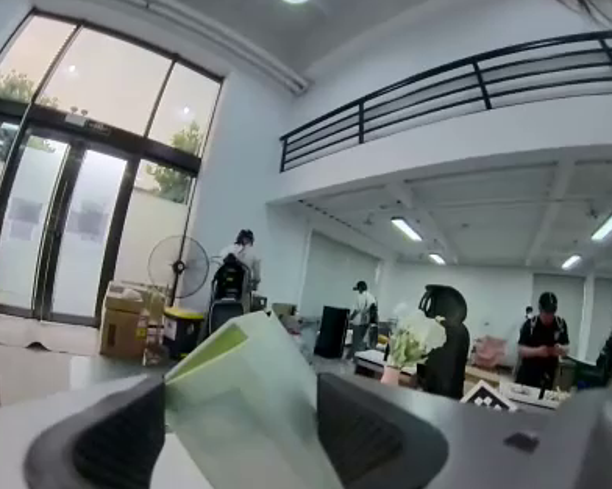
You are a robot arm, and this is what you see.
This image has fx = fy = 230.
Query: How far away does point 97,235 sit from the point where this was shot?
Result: 2206 millimetres.
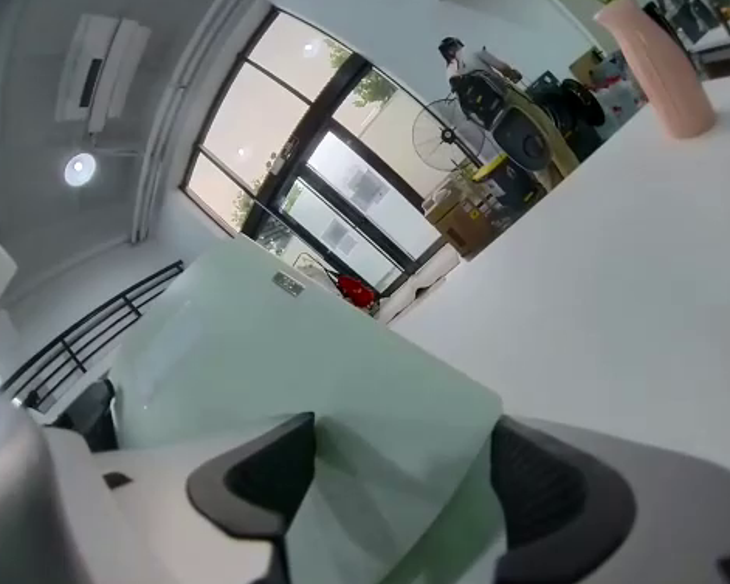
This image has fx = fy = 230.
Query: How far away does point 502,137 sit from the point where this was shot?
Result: 1220 millimetres.
